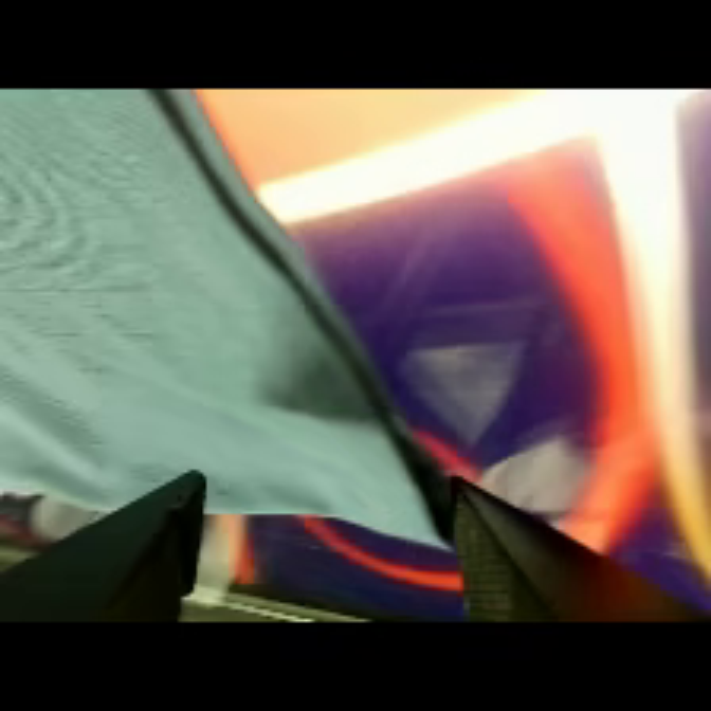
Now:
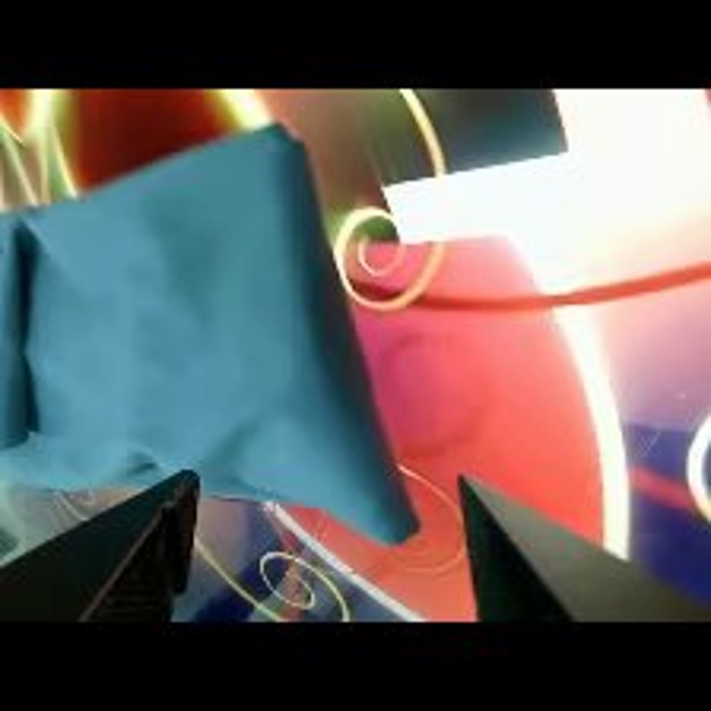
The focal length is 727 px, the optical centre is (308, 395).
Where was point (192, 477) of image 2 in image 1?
on the gripper
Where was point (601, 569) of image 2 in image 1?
on the gripper
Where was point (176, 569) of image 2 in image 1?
on the gripper
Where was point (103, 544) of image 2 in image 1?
on the gripper
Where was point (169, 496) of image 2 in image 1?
on the gripper
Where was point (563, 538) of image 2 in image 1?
on the gripper
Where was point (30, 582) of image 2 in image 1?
on the gripper
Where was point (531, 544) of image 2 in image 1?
on the gripper
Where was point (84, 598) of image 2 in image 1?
on the gripper
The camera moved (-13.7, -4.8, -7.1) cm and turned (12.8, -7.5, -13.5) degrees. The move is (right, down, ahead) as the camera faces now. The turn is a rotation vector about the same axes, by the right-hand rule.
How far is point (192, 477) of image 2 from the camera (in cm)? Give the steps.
In image 1: it moves with the camera, so can't triangulate
Estimated depth ~ 16.2 cm
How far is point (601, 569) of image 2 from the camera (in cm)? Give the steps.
In image 1: it moves with the camera, so can't triangulate
Estimated depth ~ 11.6 cm
